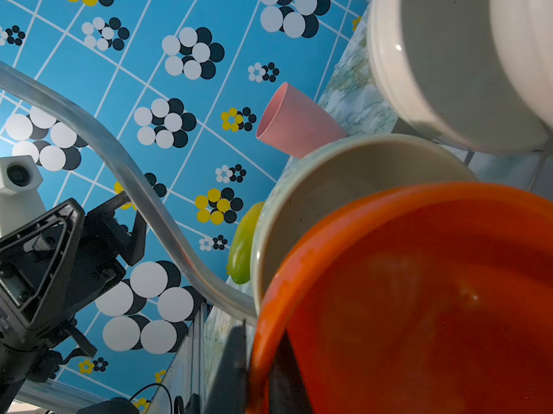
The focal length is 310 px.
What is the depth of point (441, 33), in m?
0.13
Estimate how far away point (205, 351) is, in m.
0.55
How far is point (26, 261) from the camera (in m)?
0.24
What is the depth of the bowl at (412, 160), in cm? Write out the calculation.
Real size ≈ 8.7 cm
Edge pixels: (251, 252), (432, 143)
Size in pixels = √((432 - 251)² + (252 - 143)²) = 211 px
Depth = focal length · real size / size in pixels = 310 · 8.7 / 211 = 12.8 cm
